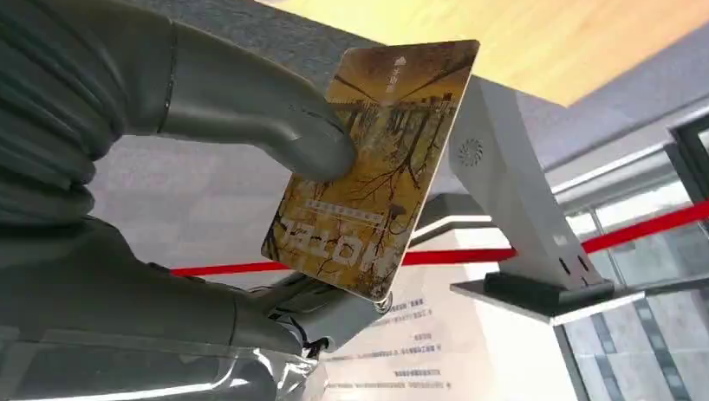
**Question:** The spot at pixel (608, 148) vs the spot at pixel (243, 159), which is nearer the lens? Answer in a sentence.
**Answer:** It's the spot at pixel (243, 159).

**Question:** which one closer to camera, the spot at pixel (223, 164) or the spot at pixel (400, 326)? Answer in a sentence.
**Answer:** It looks like the spot at pixel (223, 164) is nearer.

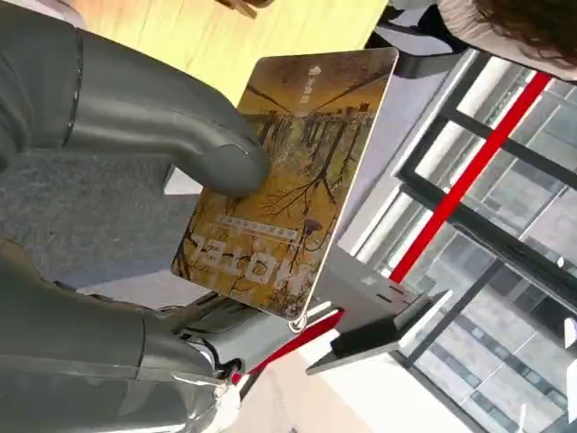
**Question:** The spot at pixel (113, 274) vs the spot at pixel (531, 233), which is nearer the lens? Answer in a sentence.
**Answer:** It's the spot at pixel (113, 274).

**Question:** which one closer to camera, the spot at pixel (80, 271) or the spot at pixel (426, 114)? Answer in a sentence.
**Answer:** It looks like the spot at pixel (80, 271) is nearer.

